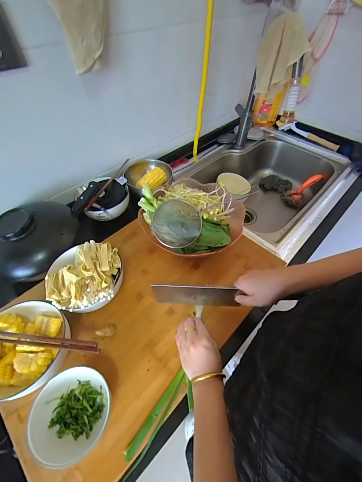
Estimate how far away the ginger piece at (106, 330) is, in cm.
42.9
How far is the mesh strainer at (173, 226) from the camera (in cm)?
50.3
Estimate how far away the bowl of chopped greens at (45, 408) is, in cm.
33.7
